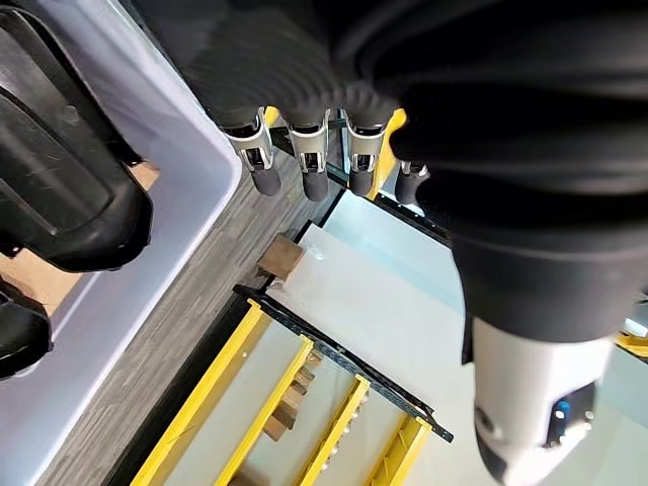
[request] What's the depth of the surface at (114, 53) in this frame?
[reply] Approx. 10.7 inches
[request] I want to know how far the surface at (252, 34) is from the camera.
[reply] Approx. 2.5 inches
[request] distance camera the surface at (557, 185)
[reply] Approx. 1.9 inches
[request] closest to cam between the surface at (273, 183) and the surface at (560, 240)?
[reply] The surface at (560, 240)
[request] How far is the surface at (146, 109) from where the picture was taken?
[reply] Approx. 13.3 inches
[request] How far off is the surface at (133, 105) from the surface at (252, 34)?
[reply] Approx. 13.9 inches
